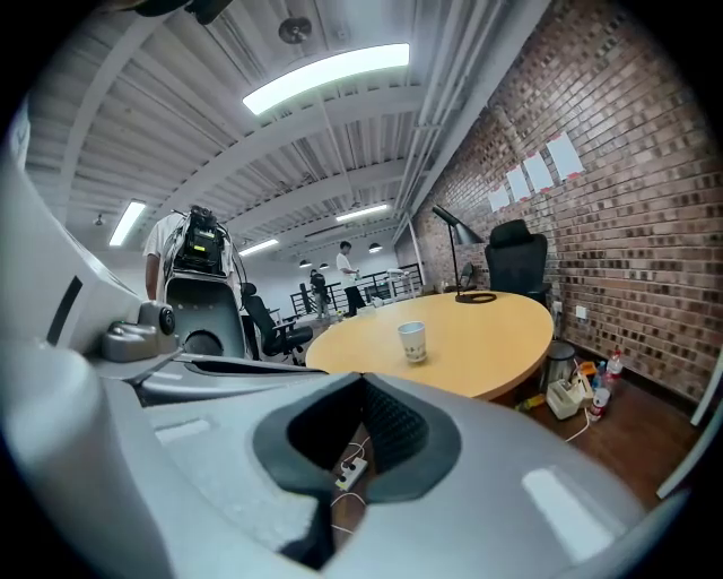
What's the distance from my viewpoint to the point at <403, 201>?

Approximately 4.07 meters.

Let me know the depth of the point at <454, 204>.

Its depth is about 2.42 meters.

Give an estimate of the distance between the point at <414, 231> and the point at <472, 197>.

Roughly 2.85 meters in a straight line.

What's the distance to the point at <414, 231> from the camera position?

Around 4.71 meters.

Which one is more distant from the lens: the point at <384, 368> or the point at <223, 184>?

The point at <223, 184>, it's more distant.

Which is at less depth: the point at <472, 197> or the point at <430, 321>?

Looks like the point at <430, 321>.

